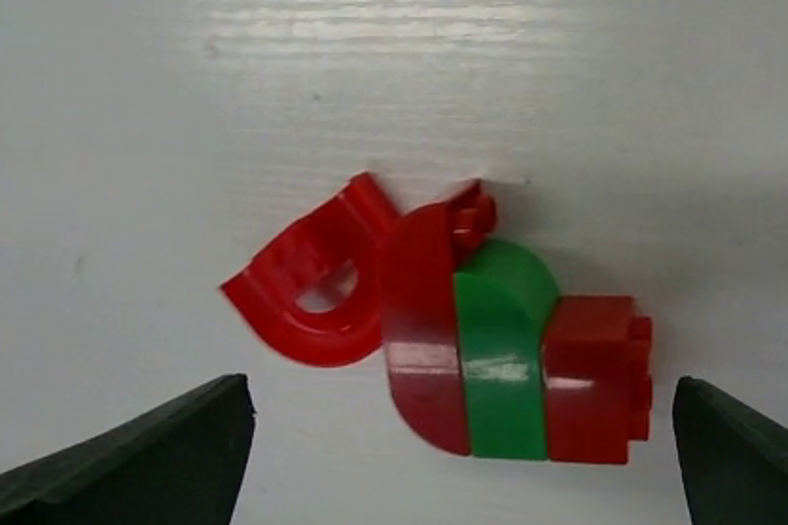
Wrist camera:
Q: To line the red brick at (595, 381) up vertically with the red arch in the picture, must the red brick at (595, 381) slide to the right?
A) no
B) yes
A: A)
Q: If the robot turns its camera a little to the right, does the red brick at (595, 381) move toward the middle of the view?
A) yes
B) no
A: A)
